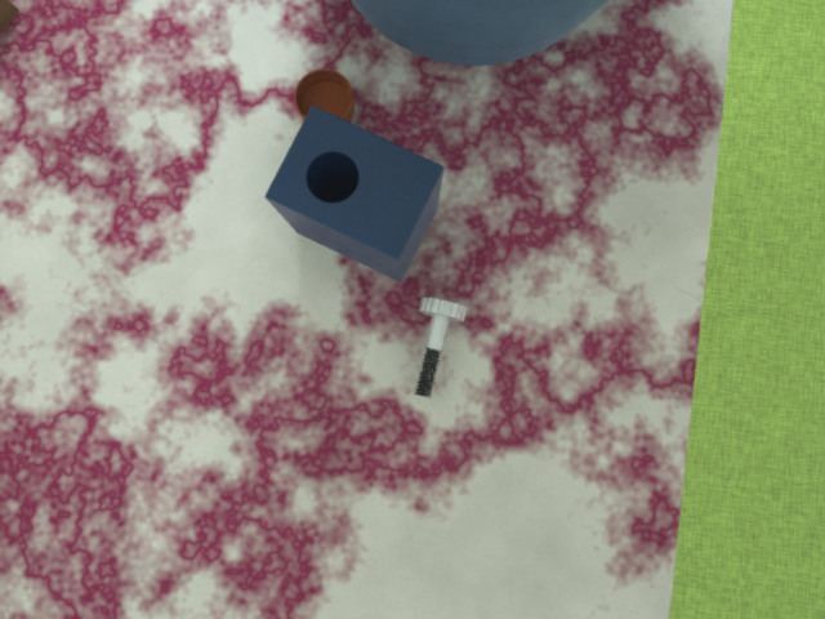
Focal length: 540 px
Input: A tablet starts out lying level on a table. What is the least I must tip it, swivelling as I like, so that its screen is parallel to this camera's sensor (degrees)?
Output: 5
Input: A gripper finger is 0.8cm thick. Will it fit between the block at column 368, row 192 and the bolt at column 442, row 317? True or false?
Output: true
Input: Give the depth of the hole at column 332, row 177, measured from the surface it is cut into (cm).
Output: 4.4
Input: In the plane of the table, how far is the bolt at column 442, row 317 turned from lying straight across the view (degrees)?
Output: 76
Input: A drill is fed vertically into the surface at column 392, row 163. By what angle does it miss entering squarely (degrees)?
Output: 0
